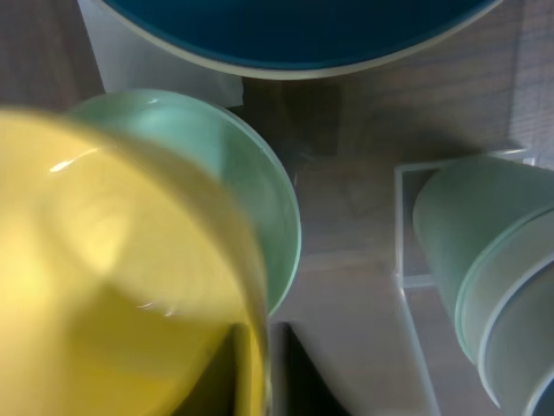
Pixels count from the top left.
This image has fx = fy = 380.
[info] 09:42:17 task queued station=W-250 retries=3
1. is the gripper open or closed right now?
it looks closed, pinching the rim of the yellow dish.
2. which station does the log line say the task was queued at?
the log line gives the station as W-250.
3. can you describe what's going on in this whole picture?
a blurry yellow dish fills the left side, close to the camera, with a round mint green dish partly hidden under it. a dark blue dish with a pale rim is at the top, and pale green cups lie nested on their side at the right near a clear plastic edge. it all sits over a brownish wood-look surface, with dark gripper tips at the bottom.
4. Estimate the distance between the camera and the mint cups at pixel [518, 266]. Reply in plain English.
I'd estimate 11.8 centimetres.
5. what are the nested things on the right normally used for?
they look like cups, so they're normally used for drinking.
